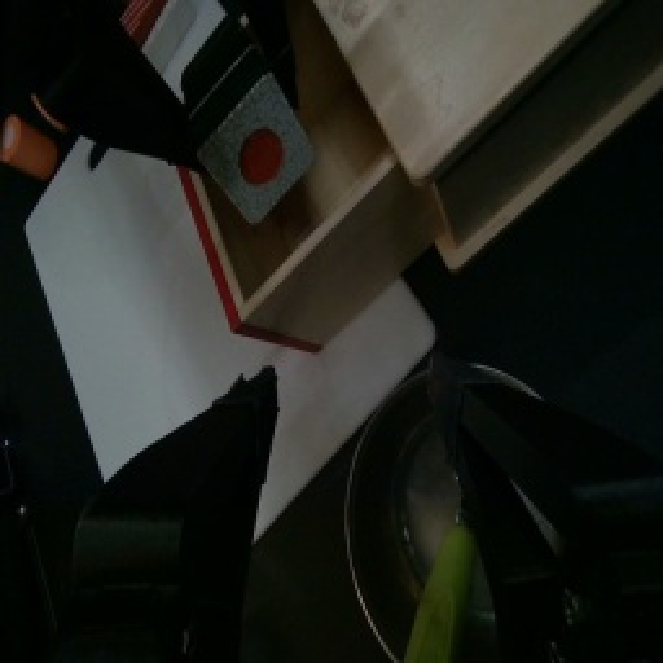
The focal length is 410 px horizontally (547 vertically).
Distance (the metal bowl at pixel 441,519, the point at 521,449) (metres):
0.14
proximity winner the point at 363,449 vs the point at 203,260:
point at 363,449
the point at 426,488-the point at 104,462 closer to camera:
point at 426,488
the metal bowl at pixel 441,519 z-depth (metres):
0.22
